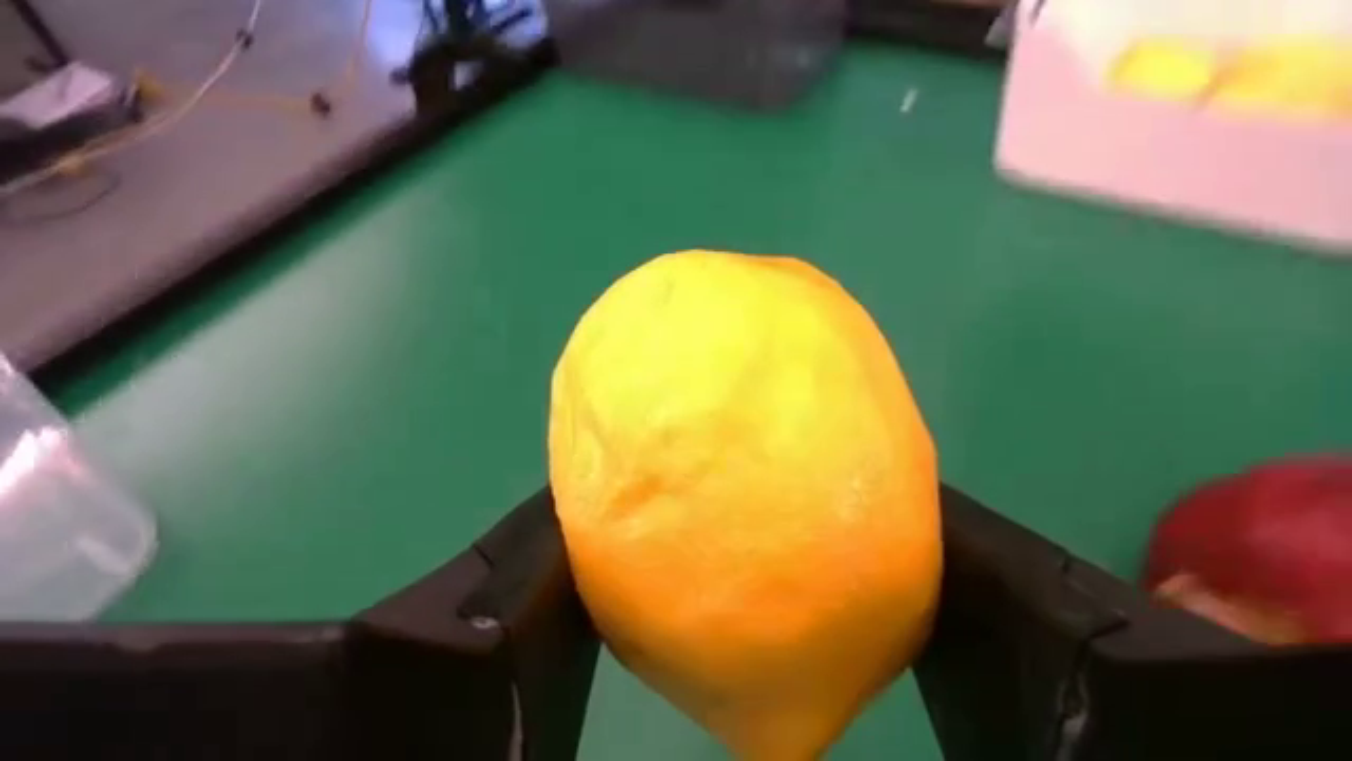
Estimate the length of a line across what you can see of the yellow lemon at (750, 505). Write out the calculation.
Real size ≈ 4.5 cm
Edge pixels: (558, 516), (936, 495)
Size in the image = √((936 - 558)² + (516 - 495)²) = 379 px
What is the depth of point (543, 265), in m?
0.36
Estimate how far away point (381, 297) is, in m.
0.35
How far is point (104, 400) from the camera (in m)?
0.31
